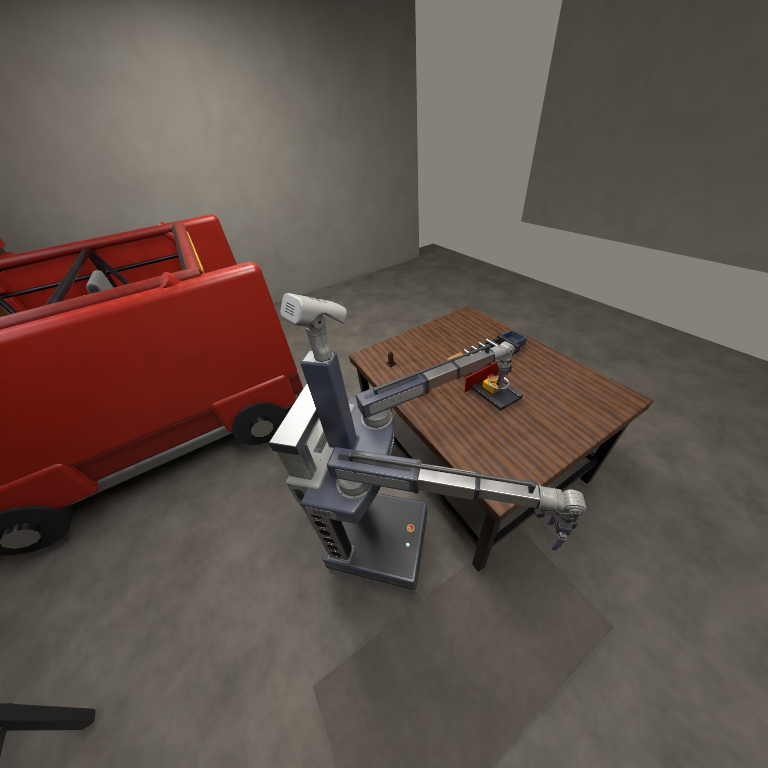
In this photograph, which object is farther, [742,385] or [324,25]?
[324,25]

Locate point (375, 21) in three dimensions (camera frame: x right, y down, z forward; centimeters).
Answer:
(-10.8, -462.4, 387.4)

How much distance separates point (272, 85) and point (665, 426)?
559.1 centimetres

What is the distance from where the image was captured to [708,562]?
5.995ft

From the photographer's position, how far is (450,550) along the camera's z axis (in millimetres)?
2008

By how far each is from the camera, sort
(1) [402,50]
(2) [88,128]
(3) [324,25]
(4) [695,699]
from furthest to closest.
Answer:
(1) [402,50] > (3) [324,25] > (2) [88,128] > (4) [695,699]

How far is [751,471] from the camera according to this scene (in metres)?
2.218

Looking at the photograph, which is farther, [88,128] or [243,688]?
[88,128]

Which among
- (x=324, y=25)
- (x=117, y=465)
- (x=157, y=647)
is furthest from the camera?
(x=324, y=25)

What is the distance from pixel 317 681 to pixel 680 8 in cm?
828.2

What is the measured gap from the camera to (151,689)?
1.632m

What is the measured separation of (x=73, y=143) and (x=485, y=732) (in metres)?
5.807

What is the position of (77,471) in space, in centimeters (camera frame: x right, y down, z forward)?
(-207.3, 59.2, 205.4)

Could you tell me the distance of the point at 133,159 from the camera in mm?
3436

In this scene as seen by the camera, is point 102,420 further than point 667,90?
No

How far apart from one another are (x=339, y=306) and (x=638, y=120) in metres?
6.985

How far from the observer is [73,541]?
7.536ft

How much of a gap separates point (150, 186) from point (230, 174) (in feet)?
3.045

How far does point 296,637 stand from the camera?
174.1 centimetres

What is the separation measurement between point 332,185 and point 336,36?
1.557 metres

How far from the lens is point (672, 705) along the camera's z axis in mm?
1422

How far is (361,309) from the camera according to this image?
466.4 centimetres

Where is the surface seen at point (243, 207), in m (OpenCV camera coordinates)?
(-1.941, -2.439, 4.196)
